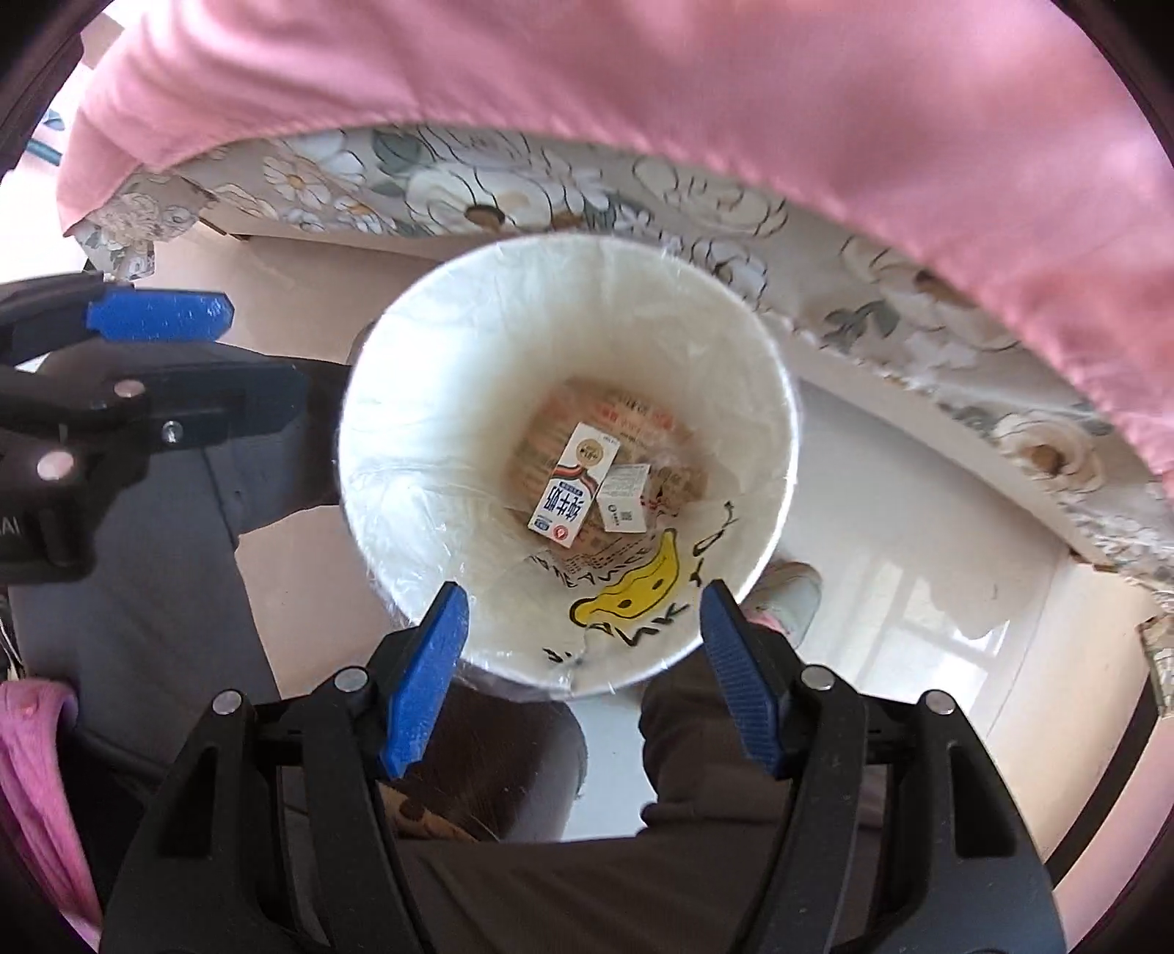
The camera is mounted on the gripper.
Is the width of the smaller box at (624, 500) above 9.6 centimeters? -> No
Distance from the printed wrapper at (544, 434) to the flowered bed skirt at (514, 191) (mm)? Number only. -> 277
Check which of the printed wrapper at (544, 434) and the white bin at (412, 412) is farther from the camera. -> printed wrapper
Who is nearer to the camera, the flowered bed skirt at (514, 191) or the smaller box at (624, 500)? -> flowered bed skirt
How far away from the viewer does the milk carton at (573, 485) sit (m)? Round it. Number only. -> 0.45
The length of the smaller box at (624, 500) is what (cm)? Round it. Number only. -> 7
